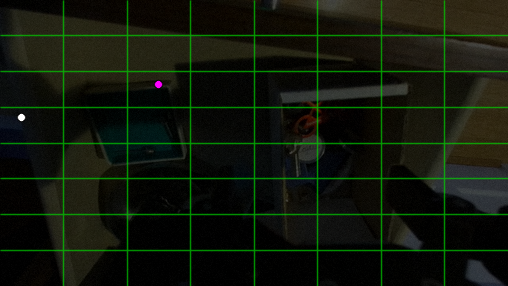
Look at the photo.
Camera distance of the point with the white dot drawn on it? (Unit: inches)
7.4 inches

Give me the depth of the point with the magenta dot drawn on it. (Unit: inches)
9.7 inches

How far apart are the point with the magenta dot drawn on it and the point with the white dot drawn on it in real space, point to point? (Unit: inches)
3.8 inches

